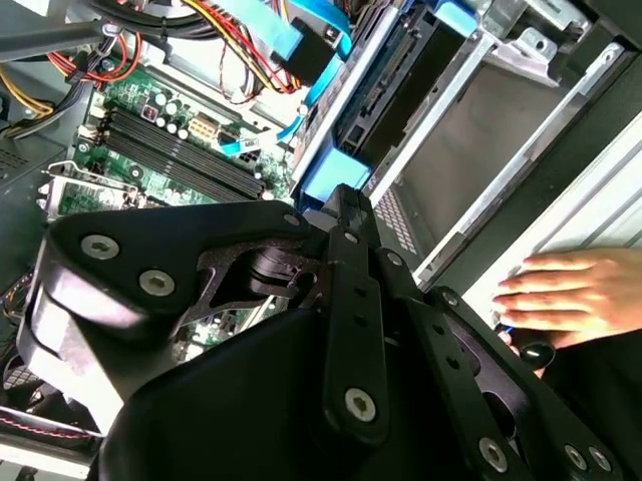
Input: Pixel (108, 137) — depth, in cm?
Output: 31 cm
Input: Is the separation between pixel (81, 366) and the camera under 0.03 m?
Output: no
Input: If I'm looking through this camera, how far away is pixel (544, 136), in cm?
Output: 17 cm
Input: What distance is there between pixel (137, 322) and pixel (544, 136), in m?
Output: 0.17 m
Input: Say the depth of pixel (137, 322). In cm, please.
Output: 7 cm
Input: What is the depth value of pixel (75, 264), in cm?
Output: 7 cm
